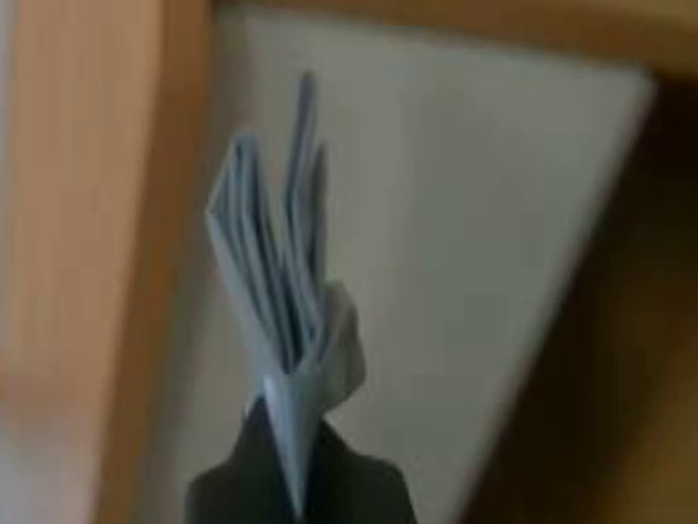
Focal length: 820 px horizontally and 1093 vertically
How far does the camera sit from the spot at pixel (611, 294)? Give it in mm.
564 mm

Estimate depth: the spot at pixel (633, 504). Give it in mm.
538 mm

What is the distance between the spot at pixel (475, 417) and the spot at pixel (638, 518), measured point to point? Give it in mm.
251 mm

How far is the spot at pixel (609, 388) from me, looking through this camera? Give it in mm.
562 mm

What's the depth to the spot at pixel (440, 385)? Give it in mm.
312 mm

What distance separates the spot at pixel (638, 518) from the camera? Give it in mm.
533 mm

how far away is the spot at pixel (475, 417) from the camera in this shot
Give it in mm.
332 mm

